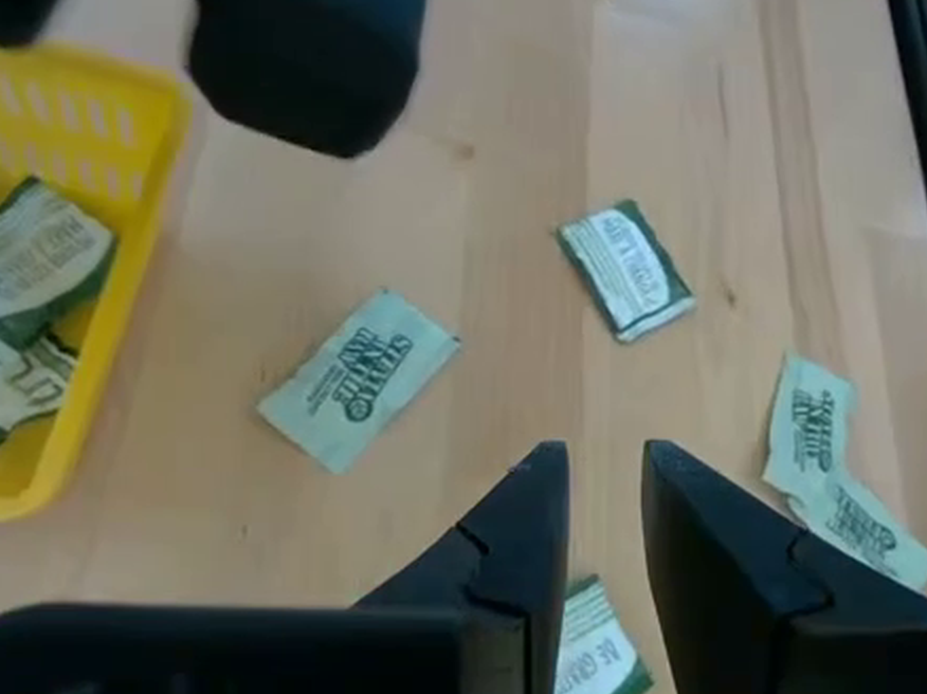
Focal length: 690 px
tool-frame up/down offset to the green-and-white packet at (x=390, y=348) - Down 21 millimetres
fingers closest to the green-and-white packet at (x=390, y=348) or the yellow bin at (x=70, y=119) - The green-and-white packet
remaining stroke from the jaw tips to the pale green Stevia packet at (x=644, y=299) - 160 millimetres
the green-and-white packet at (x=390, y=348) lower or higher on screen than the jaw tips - Higher
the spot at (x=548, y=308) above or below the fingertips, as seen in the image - Above
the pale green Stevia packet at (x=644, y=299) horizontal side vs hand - Right
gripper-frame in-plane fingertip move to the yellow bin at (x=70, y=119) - Left 134 millimetres; up 52 millimetres
